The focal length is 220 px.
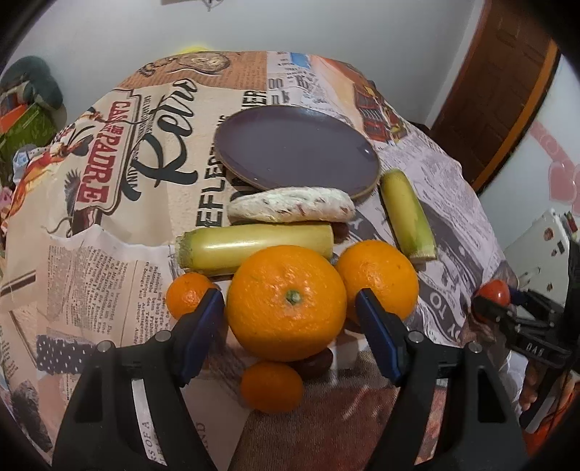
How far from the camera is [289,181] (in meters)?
0.219

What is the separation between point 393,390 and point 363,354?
36 millimetres

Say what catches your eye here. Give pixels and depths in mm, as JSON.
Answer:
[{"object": "purple plate", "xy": [290, 152], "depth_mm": 249}]

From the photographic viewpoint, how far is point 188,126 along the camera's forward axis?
252 mm

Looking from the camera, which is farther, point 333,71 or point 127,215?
point 333,71

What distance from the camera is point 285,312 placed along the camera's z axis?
98 mm

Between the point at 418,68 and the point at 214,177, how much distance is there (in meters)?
2.005

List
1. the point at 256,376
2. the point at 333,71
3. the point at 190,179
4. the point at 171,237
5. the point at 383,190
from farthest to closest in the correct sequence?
1. the point at 333,71
2. the point at 383,190
3. the point at 190,179
4. the point at 171,237
5. the point at 256,376

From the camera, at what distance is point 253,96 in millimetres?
340

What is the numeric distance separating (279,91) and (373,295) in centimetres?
40.1

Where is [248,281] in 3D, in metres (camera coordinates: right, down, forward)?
(-0.021, 0.024, 0.107)

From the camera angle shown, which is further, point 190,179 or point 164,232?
point 190,179

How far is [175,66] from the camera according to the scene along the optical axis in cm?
33.0

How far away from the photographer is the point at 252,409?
0.097 m

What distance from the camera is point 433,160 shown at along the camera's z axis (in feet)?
1.010

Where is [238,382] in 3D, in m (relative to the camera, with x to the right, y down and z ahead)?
(-0.031, 0.089, 0.109)

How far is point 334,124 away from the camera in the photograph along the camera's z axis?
29.0 centimetres

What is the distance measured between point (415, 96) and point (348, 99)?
1.777 meters
